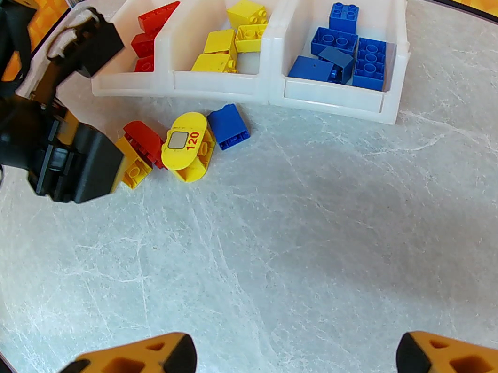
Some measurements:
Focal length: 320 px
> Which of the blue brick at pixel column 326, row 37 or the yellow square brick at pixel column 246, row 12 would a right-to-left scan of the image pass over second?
the yellow square brick
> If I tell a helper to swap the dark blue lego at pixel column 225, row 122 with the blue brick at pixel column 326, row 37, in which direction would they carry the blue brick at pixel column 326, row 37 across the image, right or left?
left
